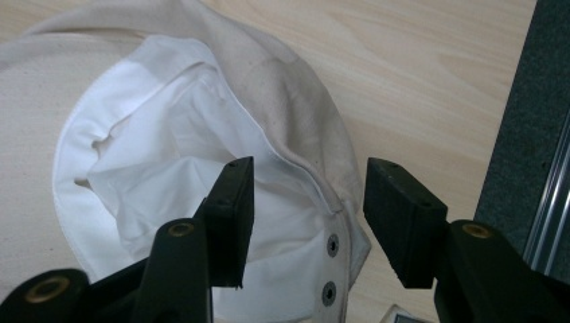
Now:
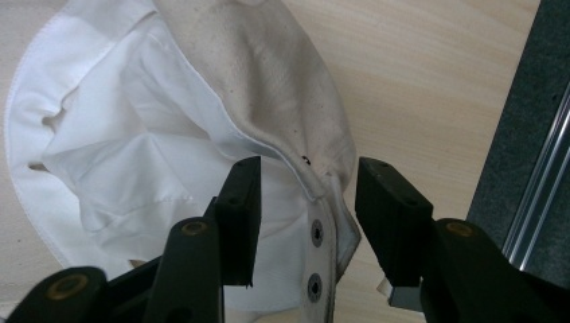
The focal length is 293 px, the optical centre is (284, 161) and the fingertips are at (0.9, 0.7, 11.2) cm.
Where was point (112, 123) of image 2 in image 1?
[152, 149]
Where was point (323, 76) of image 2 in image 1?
[337, 122]
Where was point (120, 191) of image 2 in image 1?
[160, 204]
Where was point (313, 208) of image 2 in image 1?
[331, 223]
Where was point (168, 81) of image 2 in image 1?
[212, 116]
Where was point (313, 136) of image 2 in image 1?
[330, 169]
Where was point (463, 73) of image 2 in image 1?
[453, 130]
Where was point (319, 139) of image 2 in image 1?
[334, 172]
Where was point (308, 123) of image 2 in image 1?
[326, 158]
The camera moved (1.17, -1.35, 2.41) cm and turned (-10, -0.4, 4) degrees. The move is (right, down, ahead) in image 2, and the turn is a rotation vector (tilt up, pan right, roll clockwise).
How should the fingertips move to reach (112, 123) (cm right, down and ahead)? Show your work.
Same point in image 1: (152, 149)
Lens distortion: small
Corrected for the turn = (152, 149) rotated by (10, 0.4, -4) degrees = (150, 106)
Shift in x = 150 - 112 = 38 px
Pixels from centre = 150 - 284 = -134 px
Depth = (focal length * move right - pixels from centre * move ahead) / shift = (293 * 1.17 - (-134) * 2.41) / 38 = (342.81 - (-322.94)) / 38 = 665.75 / 38 = 17.5 cm
Right of the camera = (x - centre x) * depth / focal length = (112 - 284) * 17.5 / 293 = -10.3 cm
Down from the camera = (y - centre y) * depth / focal length = (123 - 161) * 17.5 / 293 = -2.3 cm
Offset = (right, down, depth) - fingertips = (-10.3, -2.3, 17.5) - (0.9, 0.7, 11.2) = (-11.2, -3.0, 6.3) cm
Would the fingertips close on that exact spot? no
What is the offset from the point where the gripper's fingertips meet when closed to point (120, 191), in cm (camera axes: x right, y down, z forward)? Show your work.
Same point in image 1: (160, 204)
Lens distortion: small
Corrected for the turn = (160, 204) rotated by (10, 0.4, -4) degrees = (165, 161)
Shift in x = 165 - 120 = 45 px
Pixels from centre = 165 - 284 = -119 px
Depth = (focal length * move right - pixels from centre * move ahead) / shift = (293 * 1.17 - (-119) * 2.41) / 45 = (342.81 - (-286.79)) / 45 = 629.6 / 45 = 14.0 cm
Right of the camera = (x - centre x) * depth / focal length = (120 - 284) * 14.0 / 293 = -7.8 cm
Down from the camera = (y - centre y) * depth / focal length = (191 - 161) * 14.0 / 293 = 1.4 cm
Offset = (right, down, depth) - fingertips = (-7.8, 1.4, 14.0) - (0.9, 0.7, 11.2) = (-8.7, 0.7, 2.8) cm
Would the fingertips close on that exact spot? no
